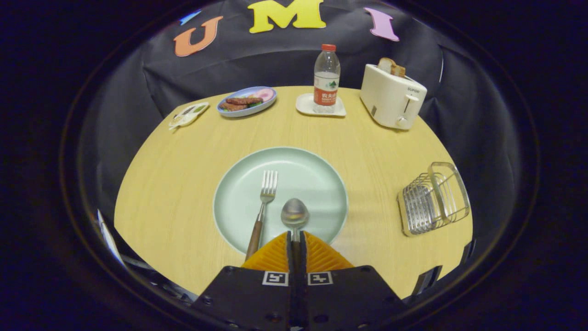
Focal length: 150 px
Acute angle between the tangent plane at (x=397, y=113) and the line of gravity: 0°
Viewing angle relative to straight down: 36°
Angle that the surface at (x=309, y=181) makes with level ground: 5°
